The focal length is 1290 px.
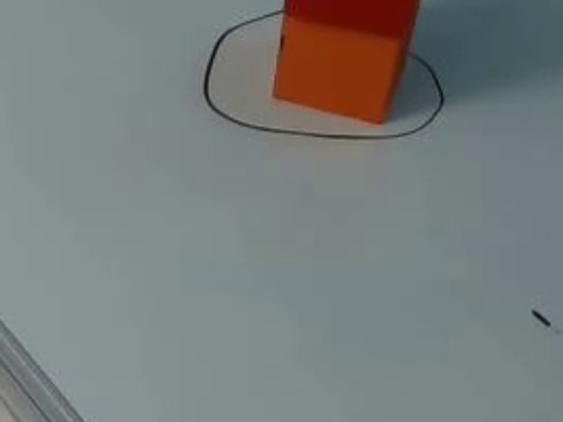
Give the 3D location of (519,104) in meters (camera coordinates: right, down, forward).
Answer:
(0.106, -0.047, 0.598)

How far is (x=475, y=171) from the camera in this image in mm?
564

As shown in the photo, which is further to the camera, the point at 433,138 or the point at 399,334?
the point at 433,138

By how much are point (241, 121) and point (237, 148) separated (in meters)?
0.02

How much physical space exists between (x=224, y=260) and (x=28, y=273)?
7.8cm

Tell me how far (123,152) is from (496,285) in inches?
6.46

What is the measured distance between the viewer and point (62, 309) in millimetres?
488

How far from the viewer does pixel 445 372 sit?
484 mm

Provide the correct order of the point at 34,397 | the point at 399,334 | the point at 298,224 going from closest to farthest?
the point at 34,397
the point at 399,334
the point at 298,224

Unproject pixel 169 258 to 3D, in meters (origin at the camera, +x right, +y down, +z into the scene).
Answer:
(-0.044, 0.019, 0.511)

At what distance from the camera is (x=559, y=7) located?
0.65 meters

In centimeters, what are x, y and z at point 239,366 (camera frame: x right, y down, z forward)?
(-1.5, 5.7, 47.7)

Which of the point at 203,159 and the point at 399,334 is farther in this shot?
the point at 203,159

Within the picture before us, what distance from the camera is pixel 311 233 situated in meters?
0.53

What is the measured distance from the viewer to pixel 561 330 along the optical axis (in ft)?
1.66

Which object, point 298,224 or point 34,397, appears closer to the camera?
point 34,397

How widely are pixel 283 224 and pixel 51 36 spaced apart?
0.16 m

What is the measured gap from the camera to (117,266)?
50.5 cm

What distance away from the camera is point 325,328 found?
19.43 inches

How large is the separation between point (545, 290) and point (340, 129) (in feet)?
0.38

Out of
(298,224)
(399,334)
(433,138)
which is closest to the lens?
(399,334)

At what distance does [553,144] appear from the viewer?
0.58m

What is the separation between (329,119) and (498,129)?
74mm
